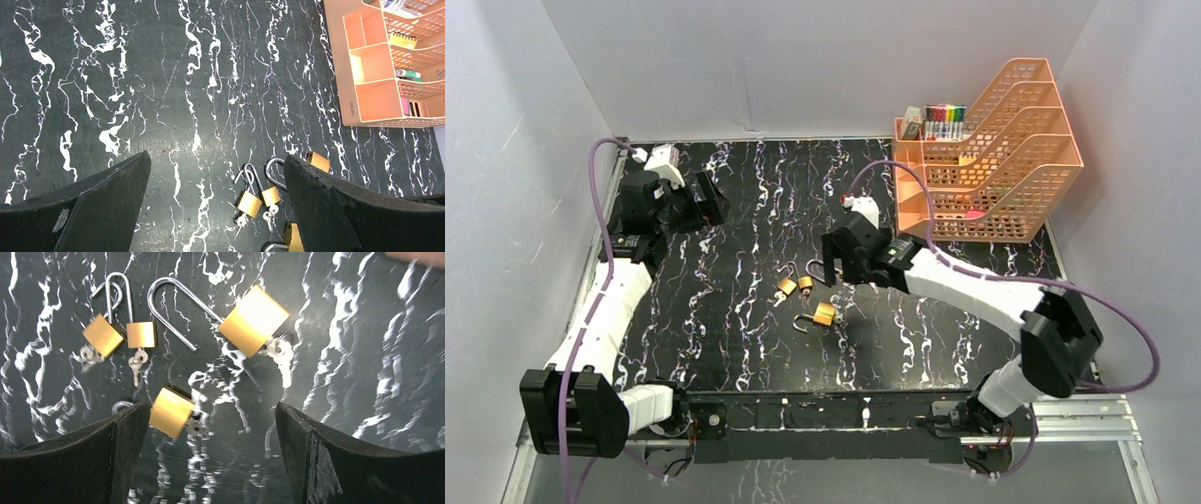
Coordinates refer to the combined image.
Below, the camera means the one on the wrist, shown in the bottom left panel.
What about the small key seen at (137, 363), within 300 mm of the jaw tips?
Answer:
yes
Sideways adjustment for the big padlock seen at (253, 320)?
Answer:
right: 39 mm
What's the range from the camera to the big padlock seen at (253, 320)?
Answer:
approximately 220 mm
